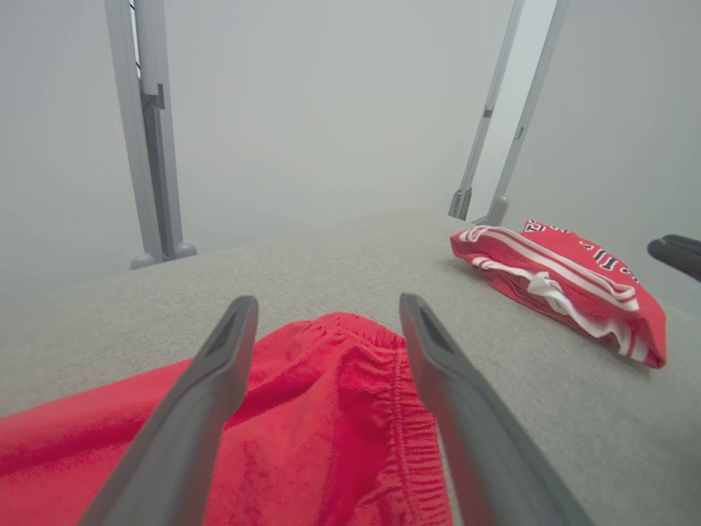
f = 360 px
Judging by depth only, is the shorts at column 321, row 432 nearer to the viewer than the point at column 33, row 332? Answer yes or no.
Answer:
yes
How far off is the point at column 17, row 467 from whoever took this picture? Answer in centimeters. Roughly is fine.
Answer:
about 13 cm
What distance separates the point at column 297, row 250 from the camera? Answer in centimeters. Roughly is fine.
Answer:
about 40 cm
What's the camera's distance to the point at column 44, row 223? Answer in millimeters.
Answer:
about 481 mm
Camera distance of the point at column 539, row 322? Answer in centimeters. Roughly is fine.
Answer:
about 34 cm
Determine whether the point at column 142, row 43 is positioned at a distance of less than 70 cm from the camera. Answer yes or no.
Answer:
yes
